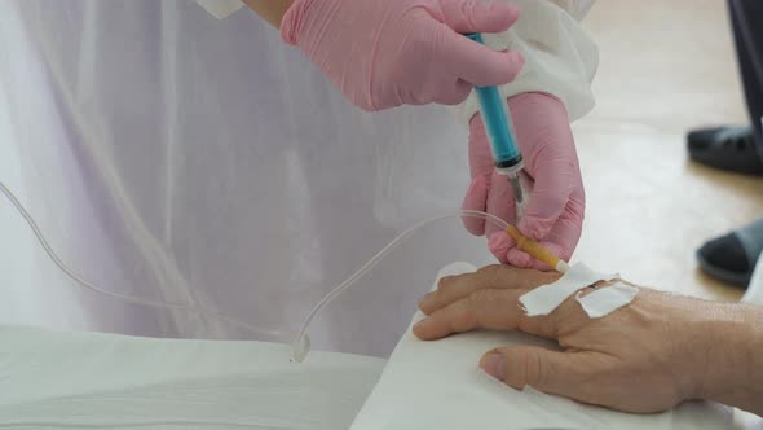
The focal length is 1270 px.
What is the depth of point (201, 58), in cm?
98.3
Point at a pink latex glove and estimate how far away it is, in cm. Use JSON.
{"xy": [539, 181], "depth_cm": 89.3}
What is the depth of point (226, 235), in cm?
106.1
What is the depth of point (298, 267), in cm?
108.6
